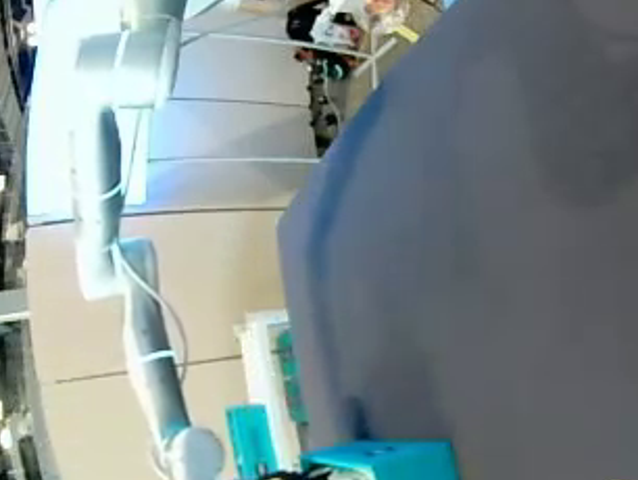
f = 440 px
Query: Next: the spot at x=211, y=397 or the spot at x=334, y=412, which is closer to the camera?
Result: spot at x=334, y=412
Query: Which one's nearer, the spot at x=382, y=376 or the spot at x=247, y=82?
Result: spot at x=382, y=376
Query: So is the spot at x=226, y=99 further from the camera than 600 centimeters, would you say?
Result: No
